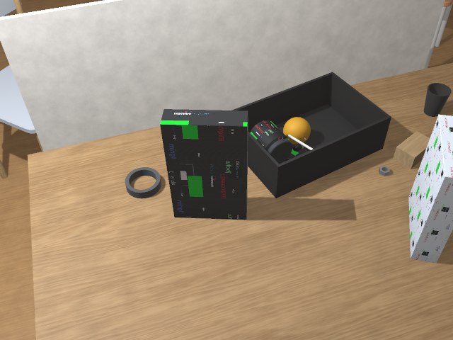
[request] Compared with the box at (207, 162), is the jar at (272, 140) farther from the camera? Write 1 for yes and 0 for no.
[reply] 1
[request] How far into the scene is the block at (411, 149), counting from the camera? In m, please. A rough figure will do.
[reply] Around 1.4 meters
[request] Tell me the distance between point (151, 37) and the jar at (272, 140). In m, please. A rough figure will do.
[reply] Around 0.7 meters
[request] Going by depth from the camera, is point (158, 163) the nearer one relative to point (181, 53)? Write 1 for yes and 0 for no.
[reply] 1
